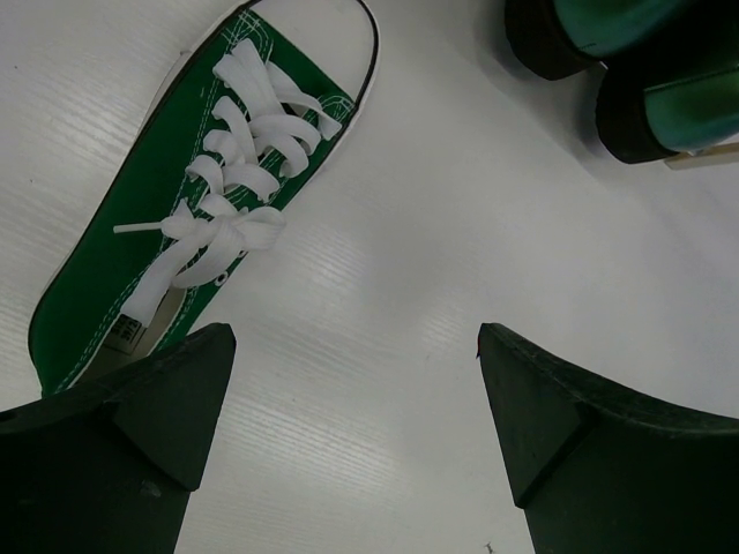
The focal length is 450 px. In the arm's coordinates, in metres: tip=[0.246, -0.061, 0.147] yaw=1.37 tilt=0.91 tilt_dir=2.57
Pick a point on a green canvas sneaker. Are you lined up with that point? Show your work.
Green canvas sneaker: pixel (255, 109)
Going straight down, the gripper lands at: (266, 297)
Error right in the picture ≈ -0.017 m
Error up in the picture ≈ 0.093 m
Picture right, in the arm's axes = (cos(yaw), sin(yaw)) = (cos(1.37), sin(1.37)) = (0.199, 0.980)
Picture up, in the arm's axes = (-sin(yaw), cos(yaw)) = (-0.980, 0.199)
Move = error right × picture right + error up × picture up = -0.017 × (0.199, 0.980) + 0.093 × (-0.980, 0.199) = (-0.095, 0.002) m
New position = tip + move = (0.246, -0.061) + (-0.095, 0.002) = (0.151, -0.059) m
Length of the move = √((-0.095)² + 0.002²) = 0.095 m
Lined up (within 0.02 m)? 0.095 ≥ 0.02, so no
